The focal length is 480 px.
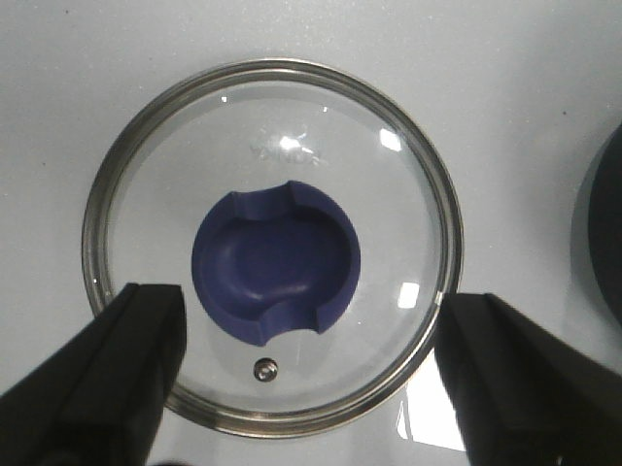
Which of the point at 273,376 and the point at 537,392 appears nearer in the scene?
the point at 537,392

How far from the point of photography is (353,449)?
0.233m

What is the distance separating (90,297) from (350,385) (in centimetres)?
12.8

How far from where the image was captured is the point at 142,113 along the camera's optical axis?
0.219 meters

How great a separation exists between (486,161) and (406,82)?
5.5cm

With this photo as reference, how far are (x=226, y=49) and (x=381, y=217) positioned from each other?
11.0 cm

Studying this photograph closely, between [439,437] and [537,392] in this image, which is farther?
[439,437]

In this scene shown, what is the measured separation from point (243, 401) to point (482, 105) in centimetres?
18.4

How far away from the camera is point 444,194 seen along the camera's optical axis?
23.1 centimetres

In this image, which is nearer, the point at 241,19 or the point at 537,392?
the point at 537,392

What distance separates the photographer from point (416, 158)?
0.233 meters

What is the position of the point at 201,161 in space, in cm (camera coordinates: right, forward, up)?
(-5.3, 22.8, 2.4)

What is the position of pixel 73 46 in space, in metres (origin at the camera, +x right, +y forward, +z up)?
(-0.111, 0.224, 0.077)

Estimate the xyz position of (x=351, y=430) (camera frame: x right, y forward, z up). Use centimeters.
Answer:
(1.9, 23.3, -10.6)

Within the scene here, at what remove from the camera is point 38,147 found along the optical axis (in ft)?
0.734

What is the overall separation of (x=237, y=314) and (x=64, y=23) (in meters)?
0.162

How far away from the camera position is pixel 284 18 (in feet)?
0.754

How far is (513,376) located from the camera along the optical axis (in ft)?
0.268

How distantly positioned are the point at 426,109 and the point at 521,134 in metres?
0.049

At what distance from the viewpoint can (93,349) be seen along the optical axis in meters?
0.082

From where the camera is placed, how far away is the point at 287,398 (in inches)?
9.07
